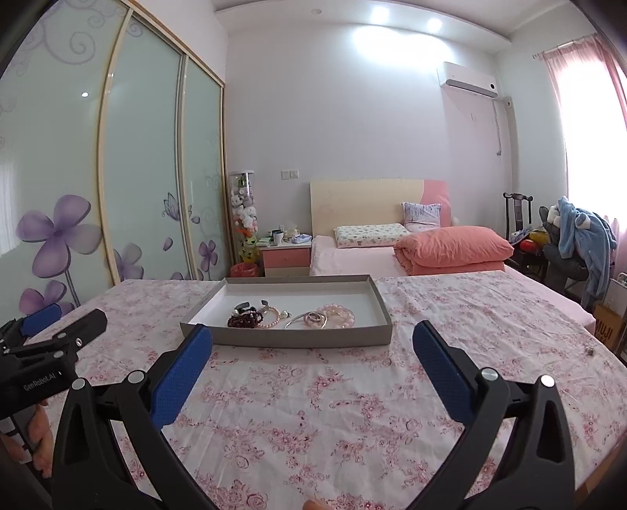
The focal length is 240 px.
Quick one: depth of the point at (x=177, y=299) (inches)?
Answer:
Approx. 19.3 in.
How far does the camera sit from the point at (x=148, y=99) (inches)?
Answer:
Approx. 39.5 in.
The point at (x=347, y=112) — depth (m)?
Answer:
Approx. 2.126 m.
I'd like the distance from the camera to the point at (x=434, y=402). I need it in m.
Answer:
Approx. 0.200 m.
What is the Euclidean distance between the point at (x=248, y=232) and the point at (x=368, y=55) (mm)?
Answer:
Approx. 2343 mm.
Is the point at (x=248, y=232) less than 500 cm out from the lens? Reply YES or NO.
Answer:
YES.
